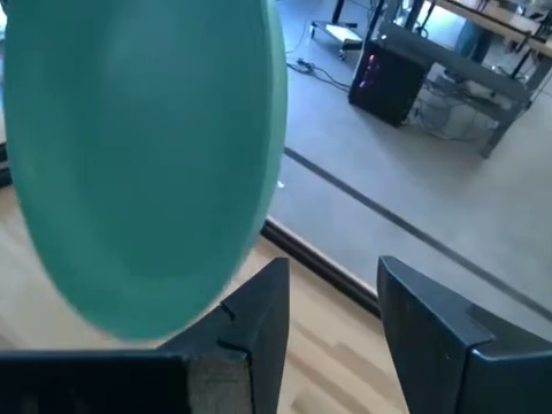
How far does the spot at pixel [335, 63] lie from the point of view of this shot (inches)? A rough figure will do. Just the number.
135
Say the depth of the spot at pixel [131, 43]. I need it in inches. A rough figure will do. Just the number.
9
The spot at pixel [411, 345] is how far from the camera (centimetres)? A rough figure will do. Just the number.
8
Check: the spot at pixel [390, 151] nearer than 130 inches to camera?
yes
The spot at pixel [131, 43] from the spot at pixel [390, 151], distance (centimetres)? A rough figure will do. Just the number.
256
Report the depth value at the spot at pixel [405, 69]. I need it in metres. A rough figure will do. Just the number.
2.66
